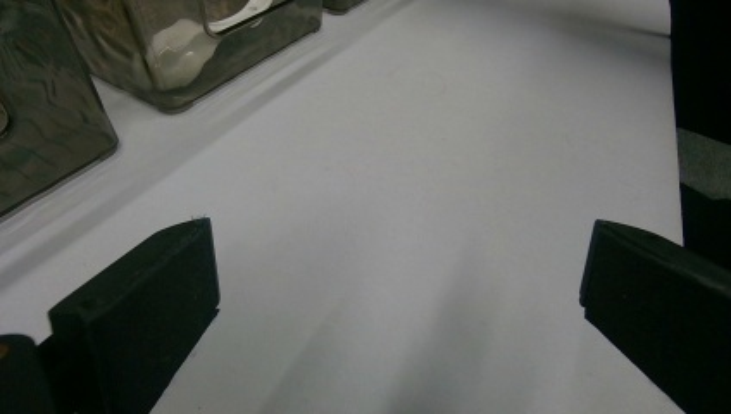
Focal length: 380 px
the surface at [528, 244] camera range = 0.173 m.
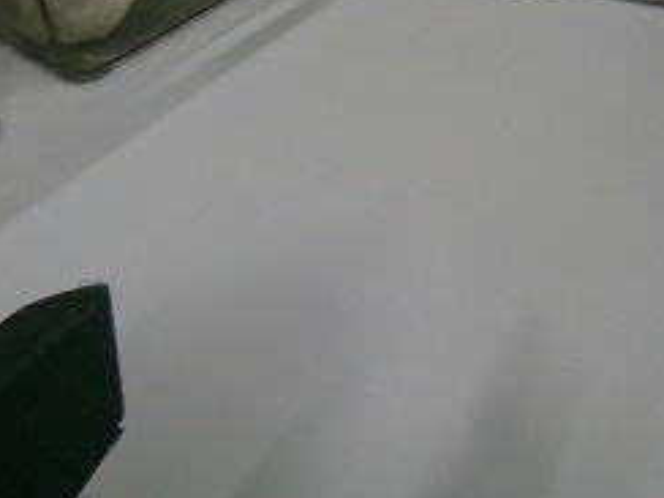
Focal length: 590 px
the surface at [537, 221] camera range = 0.187 m.
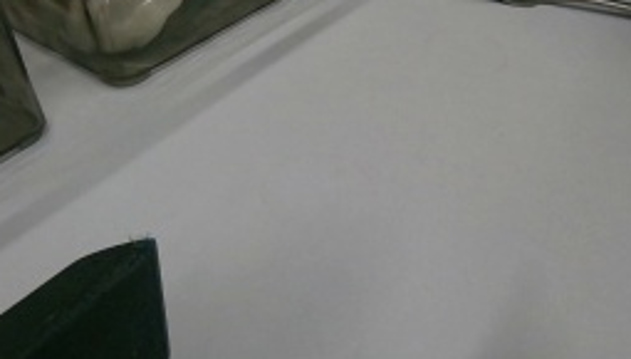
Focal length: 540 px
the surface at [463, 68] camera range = 0.249 m.
